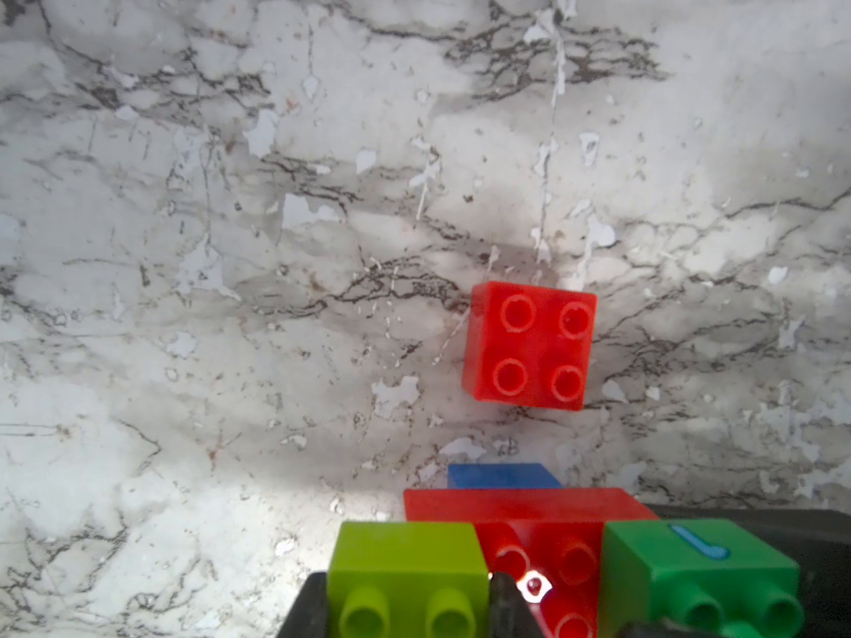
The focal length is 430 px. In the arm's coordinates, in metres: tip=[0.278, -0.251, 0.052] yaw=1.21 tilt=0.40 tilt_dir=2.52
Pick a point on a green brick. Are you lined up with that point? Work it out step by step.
Green brick: at (409, 572)
Going straight down, the gripper lands at: (400, 591)
Error right in the picture ≈ 0.000 m
Error up in the picture ≈ 0.014 m
Picture right, in the arm's axes = (cos(yaw), sin(yaw)) = (cos(1.21), sin(1.21)) = (0.353, 0.936)
Picture up, in the arm's axes = (-sin(yaw), cos(yaw)) = (-0.936, 0.353)
Move = error right * picture right + error up * picture up = 0.000 * (0.353, 0.936) + 0.014 * (-0.936, 0.353) = (-0.013, 0.005) m
Target = tip + move = (0.278, -0.251) + (-0.013, 0.005) = (0.265, -0.246) m
Length of the move = sqrt((-0.013)^2 + 0.005^2) = 0.014 m
Lined up (within 0.02 m)? 0.014 < 0.02, so yes
